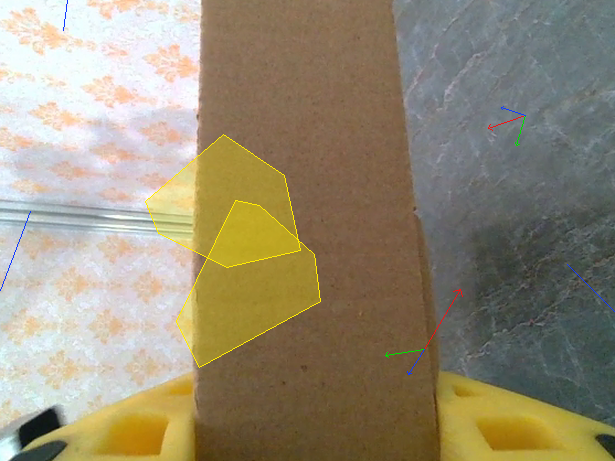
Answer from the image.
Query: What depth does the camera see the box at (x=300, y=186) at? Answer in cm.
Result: The box at (x=300, y=186) sits about 7.9 centimetres away.
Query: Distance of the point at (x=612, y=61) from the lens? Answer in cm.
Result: The point at (x=612, y=61) sits about 17.6 centimetres away.
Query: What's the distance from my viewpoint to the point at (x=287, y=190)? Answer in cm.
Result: Its depth is about 7.9 centimetres.
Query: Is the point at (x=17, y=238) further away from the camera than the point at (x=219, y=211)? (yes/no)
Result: Yes
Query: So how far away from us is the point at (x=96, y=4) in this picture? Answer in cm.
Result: 38.8 centimetres from the camera.
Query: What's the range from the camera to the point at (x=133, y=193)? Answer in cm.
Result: About 74.5 centimetres.
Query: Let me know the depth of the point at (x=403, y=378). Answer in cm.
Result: 7.4 centimetres.
